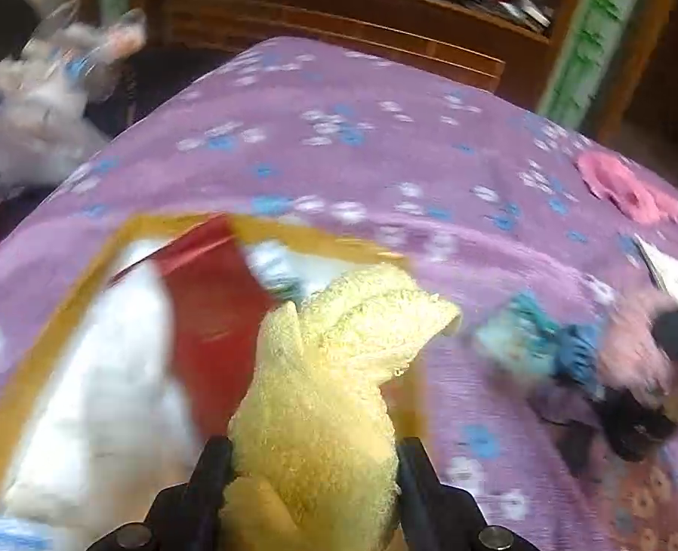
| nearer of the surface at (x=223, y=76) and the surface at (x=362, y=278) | The surface at (x=362, y=278) |
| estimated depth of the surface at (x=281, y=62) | 62.4 cm |
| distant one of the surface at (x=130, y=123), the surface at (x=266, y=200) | The surface at (x=130, y=123) |
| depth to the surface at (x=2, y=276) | 25.1 cm |
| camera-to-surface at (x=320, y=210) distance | 33.2 cm |
